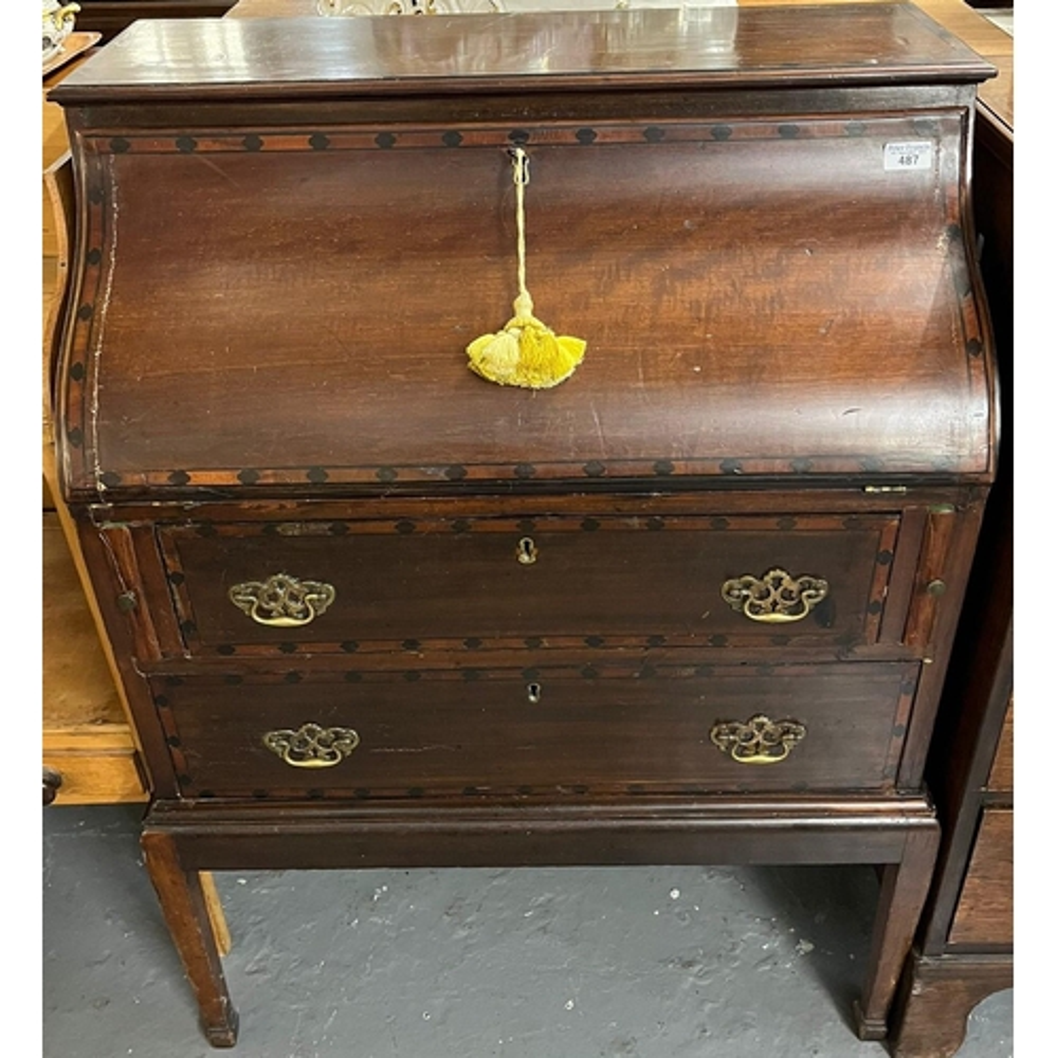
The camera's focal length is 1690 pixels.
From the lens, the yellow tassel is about 5 feet away.
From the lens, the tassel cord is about 5 feet away.
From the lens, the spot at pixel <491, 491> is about 5 feet away.
